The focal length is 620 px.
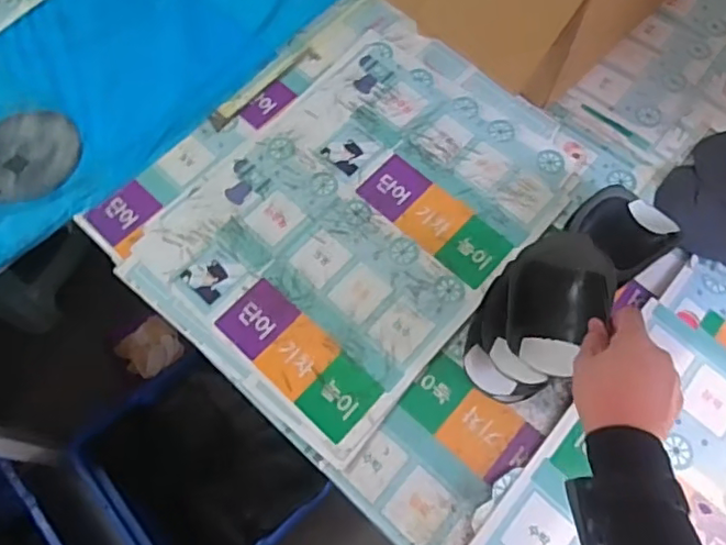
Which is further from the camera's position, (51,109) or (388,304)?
(51,109)

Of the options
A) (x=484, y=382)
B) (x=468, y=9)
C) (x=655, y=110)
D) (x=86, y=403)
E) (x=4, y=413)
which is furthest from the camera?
(x=86, y=403)

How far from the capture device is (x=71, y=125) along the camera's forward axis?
92.8cm

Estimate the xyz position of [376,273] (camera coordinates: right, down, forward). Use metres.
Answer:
(0.018, -0.001, 0.824)

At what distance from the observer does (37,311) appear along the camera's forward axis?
5.088ft

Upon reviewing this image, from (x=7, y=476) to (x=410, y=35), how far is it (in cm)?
117.5

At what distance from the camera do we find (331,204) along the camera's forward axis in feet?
2.834

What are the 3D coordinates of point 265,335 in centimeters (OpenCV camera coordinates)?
(-12.4, 7.8, 79.4)

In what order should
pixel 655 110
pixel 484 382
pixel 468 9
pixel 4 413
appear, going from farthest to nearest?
pixel 4 413 → pixel 655 110 → pixel 468 9 → pixel 484 382

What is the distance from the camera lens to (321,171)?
0.884 meters

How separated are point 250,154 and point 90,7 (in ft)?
1.417

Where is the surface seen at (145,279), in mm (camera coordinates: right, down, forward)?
(-285, 7, 819)

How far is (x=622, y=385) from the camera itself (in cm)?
53.2

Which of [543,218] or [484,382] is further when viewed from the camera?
[543,218]

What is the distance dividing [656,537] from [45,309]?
1506 millimetres

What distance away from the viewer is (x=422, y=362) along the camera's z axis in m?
0.780

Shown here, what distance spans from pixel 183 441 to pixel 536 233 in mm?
934

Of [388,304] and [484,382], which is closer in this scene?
[484,382]

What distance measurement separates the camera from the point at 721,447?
746 mm

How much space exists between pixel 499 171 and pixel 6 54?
811 millimetres

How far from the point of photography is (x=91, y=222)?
0.857m

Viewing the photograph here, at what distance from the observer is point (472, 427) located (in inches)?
29.62
